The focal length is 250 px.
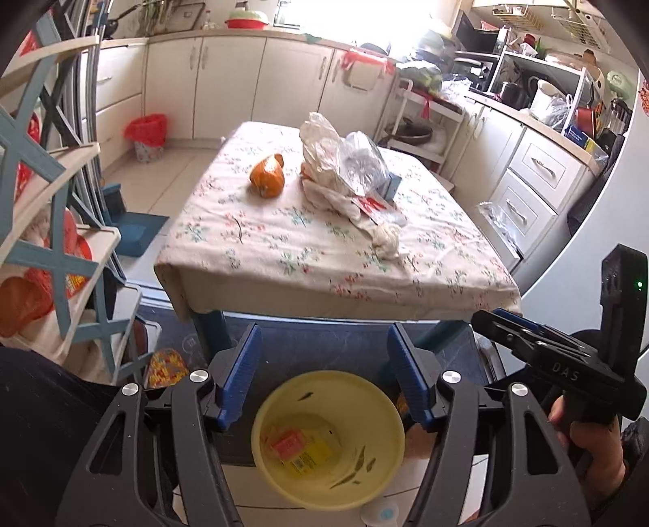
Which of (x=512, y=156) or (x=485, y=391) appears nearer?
(x=485, y=391)

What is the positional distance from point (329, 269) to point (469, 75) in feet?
5.96

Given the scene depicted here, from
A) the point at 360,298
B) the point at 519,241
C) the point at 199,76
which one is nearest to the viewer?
the point at 360,298

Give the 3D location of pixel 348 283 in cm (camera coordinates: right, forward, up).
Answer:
(2.5, 24.8, -1.9)

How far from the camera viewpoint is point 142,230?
0.69 metres

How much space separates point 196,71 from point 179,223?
53.51 inches

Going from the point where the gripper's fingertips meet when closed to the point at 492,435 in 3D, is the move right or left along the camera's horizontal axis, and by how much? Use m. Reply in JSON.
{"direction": "right", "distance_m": 0.056}

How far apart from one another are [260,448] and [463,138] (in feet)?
4.79

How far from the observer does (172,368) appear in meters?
0.44

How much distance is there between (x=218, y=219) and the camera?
26.2 centimetres

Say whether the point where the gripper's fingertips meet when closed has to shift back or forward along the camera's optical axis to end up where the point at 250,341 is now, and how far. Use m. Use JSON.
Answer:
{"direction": "back", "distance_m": 0.029}

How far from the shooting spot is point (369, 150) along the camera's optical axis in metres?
0.29

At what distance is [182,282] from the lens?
9.05 inches

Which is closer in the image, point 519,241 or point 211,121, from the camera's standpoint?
point 519,241

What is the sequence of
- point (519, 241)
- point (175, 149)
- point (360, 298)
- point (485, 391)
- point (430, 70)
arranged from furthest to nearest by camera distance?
point (175, 149), point (430, 70), point (519, 241), point (360, 298), point (485, 391)

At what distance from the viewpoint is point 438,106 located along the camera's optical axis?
962 millimetres

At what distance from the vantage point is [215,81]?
101.8cm

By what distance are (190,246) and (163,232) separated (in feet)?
2.40

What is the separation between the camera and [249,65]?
985mm

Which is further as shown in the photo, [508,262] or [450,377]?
[508,262]

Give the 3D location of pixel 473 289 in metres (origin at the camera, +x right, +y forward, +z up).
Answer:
(0.199, 0.289, -0.034)

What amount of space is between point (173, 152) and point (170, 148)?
77 mm

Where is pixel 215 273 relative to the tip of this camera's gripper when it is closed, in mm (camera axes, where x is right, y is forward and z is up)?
(-98, 84, 26)

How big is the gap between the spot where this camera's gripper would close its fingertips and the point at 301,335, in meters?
0.55

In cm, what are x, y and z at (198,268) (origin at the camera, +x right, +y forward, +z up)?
(-11.4, 21.0, -0.5)

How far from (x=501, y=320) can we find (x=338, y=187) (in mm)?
249

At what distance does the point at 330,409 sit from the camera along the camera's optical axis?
42.9 centimetres
